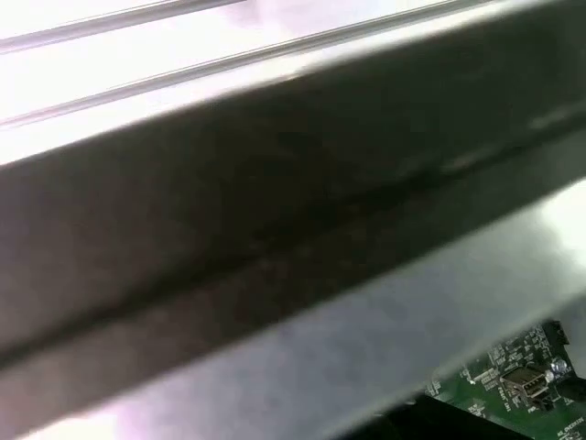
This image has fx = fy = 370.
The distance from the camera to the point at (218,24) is 20 centimetres.
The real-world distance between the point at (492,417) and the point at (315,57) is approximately 21 centimetres.
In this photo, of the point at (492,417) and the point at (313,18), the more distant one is the point at (313,18).
